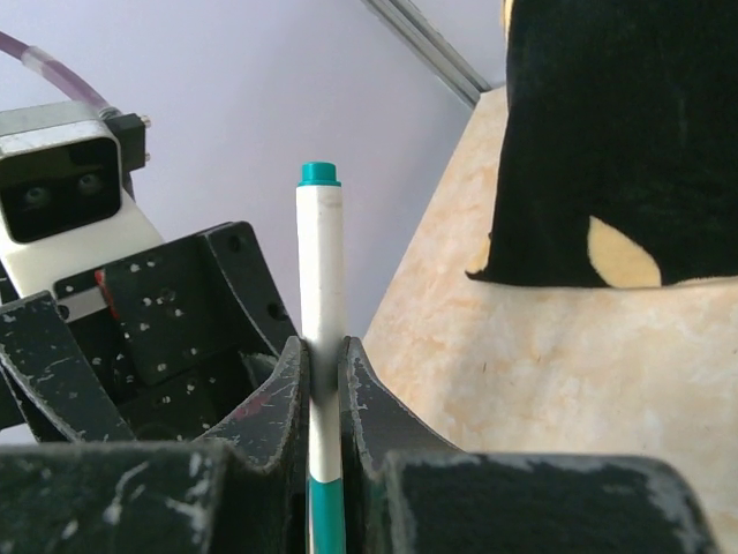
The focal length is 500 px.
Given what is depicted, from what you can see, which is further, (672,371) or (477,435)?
(477,435)

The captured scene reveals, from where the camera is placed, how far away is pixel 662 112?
0.282 m

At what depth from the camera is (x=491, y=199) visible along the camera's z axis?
22.98 inches

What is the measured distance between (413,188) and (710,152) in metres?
0.469

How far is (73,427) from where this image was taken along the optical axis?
0.478 ft

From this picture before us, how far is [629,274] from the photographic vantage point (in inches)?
14.68

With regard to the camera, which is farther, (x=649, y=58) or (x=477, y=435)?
(x=477, y=435)

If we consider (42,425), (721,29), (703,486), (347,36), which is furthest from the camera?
(347,36)

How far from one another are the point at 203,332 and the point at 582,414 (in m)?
0.293

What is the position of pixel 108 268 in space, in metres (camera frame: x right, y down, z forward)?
(-0.096, -0.003, 0.178)

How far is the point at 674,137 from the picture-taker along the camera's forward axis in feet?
0.940

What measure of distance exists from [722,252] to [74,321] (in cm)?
36.2

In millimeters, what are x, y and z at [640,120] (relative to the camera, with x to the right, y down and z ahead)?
(155, -90, 293)

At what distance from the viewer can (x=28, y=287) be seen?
0.572 feet

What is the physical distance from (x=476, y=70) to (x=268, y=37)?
30.5 cm

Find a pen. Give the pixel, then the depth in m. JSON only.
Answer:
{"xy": [321, 278], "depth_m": 0.136}

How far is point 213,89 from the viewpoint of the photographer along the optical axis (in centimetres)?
57.4

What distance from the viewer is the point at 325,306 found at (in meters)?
0.136
